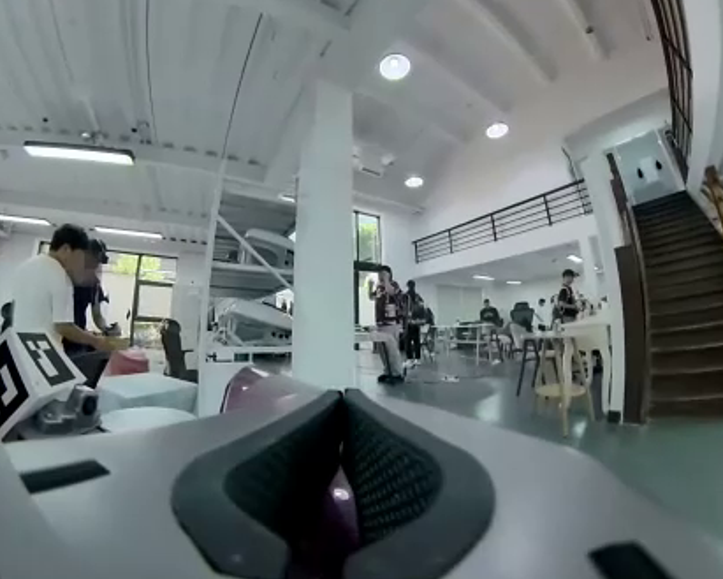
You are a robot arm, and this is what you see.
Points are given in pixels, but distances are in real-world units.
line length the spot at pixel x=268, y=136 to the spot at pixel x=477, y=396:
3.59 m
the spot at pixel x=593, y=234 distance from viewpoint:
4.43 m
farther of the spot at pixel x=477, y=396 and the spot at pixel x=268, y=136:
The spot at pixel x=477, y=396
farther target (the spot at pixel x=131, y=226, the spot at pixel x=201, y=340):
The spot at pixel x=131, y=226
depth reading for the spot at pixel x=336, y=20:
1.07 m
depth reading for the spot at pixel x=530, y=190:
5.76 m
